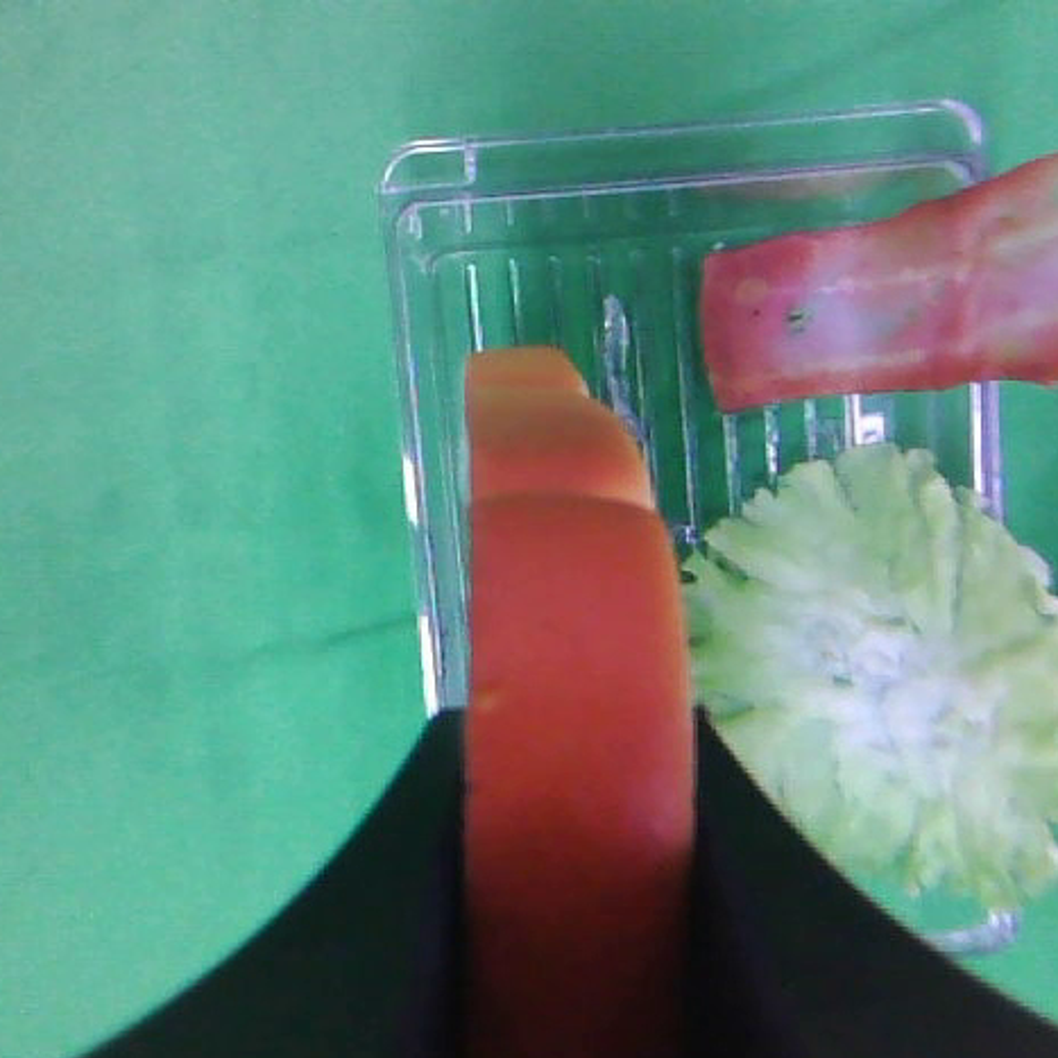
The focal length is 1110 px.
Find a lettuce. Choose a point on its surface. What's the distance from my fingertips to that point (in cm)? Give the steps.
Where the fingertips would meet: pixel (558, 788), depth ≈ 12.1 cm
Lettuce: pixel (898, 678), depth ≈ 28.1 cm
Forward = object depth - fingertip depth = 28.1 - 12.1 = 16.0 cm
Right of the fingertips ≈ 8.5 cm
Down from the fingertips ≈ 1.4 cm
Distance = √(forward² + right² + down²) = √(16.0² + 8.5² + 1.4²) = 18.2 cm
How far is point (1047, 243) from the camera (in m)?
0.226
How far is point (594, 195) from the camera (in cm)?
28.8
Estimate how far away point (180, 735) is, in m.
0.298
